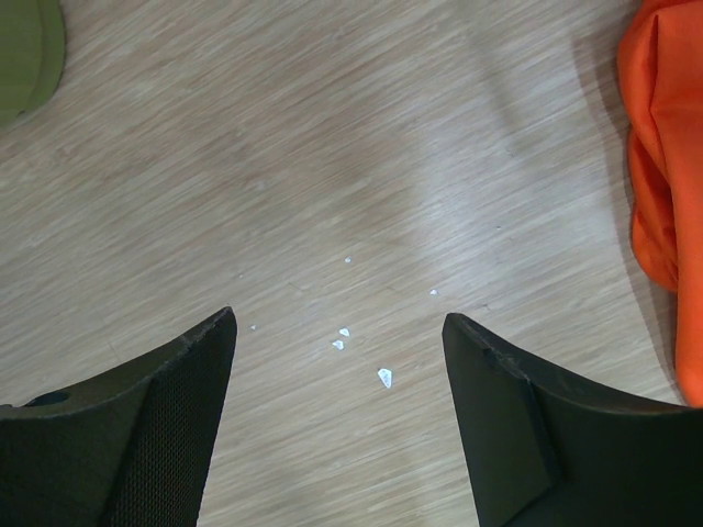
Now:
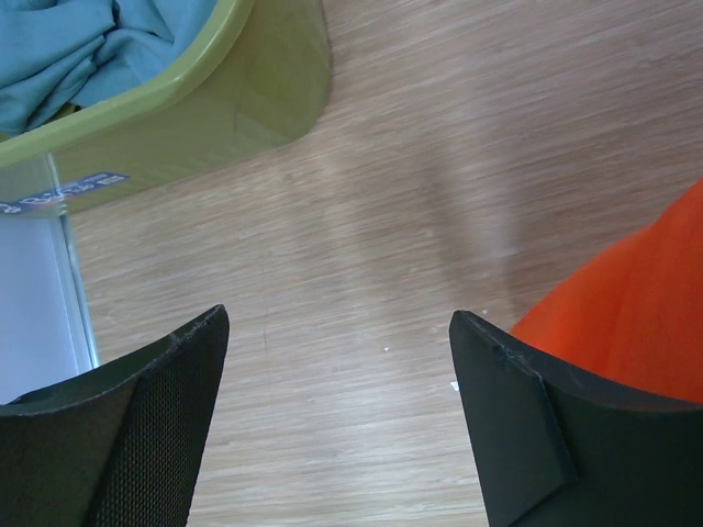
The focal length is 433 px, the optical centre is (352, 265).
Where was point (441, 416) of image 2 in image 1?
[331, 379]
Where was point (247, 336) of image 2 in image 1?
[93, 355]
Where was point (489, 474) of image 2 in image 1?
on the gripper
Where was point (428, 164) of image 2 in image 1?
[232, 97]
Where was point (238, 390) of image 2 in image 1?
hidden
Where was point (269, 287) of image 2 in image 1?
[94, 294]
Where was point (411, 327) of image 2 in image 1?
[273, 297]
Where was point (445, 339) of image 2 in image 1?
[313, 301]
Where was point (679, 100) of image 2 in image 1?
out of view
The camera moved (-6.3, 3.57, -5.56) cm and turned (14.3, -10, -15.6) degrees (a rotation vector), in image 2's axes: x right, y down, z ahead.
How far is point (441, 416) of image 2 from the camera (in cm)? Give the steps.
Match in image 1: (331, 379)
Lens distortion: small
Corrected for the turn = (331, 379) rotated by (-14.3, 10, 15.6) degrees = (359, 504)
Parallax in y = 504 − 416 = 88 px
Pixels from centre = 504 − 265 = 239 px
Depth = (focal length × move down − pixels from centre × move ahead) / parallax = (433 × 3.57 − 239 × (-5.56)) / 88 = (1545.81 − (-1328.84)) / 88 = 2874.65 / 88 = 32.7 cm
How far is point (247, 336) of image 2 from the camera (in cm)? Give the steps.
Match in image 1: (93, 355)
Lens distortion: small
Corrected for the turn = (93, 355) rotated by (-14.3, 10, 15.6) degrees = (146, 397)
Parallax in x = 146 − 247 = -101 px
Pixels from centre = 146 − 352 = -206 px
Depth = (focal length × move right − pixels from centre × move ahead) / parallax = (433 × (-6.3) − (-206) × (-5.56)) / (-101) = (-2727.9 − 1145.36) / (-101) = -3873.26 / (-101) = 38.3 cm
